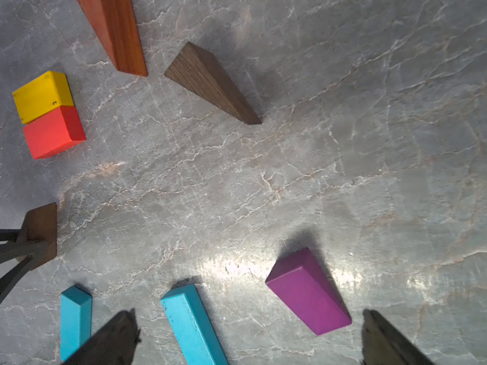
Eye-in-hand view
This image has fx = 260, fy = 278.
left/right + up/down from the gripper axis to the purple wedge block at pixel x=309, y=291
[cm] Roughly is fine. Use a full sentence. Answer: In the tool frame, pointing the fingers straight at the purple wedge block at pixel x=309, y=291 calls for a shift of 4 centimetres to the right and 4 centimetres down.
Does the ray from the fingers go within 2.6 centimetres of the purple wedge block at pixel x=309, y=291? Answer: nope
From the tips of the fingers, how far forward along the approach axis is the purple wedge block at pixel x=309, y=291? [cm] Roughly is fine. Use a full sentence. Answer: Only counting the approach direction, the purple wedge block at pixel x=309, y=291 is forward of the fingertip plane by 6 centimetres.
